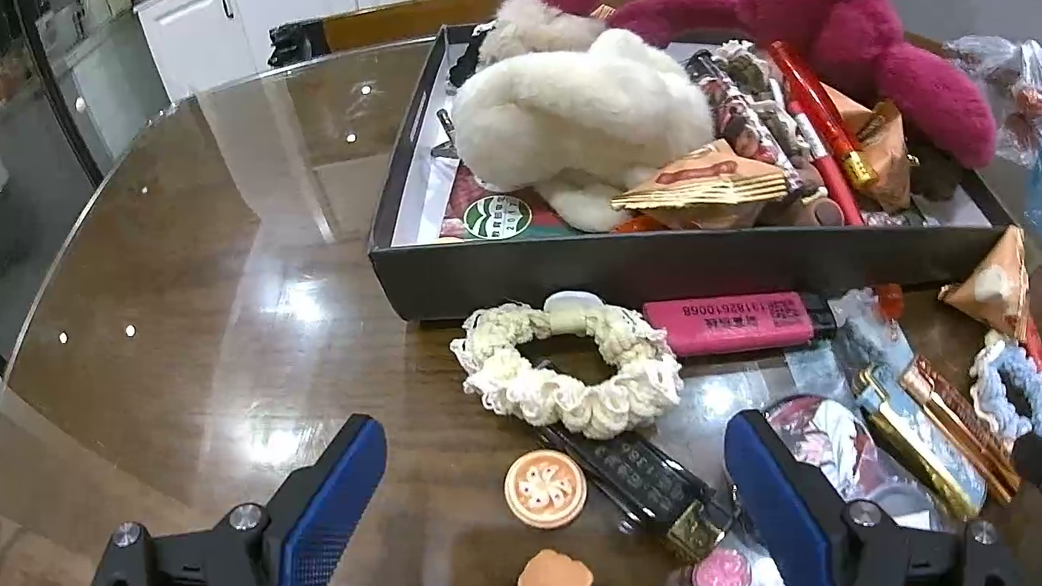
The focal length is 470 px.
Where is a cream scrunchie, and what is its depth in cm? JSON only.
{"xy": [570, 379], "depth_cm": 13.0}
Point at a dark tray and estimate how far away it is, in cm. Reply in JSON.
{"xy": [647, 271], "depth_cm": 16.1}
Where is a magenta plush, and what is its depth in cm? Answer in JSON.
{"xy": [862, 25], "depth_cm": 17.4}
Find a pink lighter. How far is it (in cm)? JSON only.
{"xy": [731, 321], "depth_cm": 16.6}
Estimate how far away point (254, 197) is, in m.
0.235
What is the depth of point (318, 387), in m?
0.161
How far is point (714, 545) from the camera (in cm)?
11.5
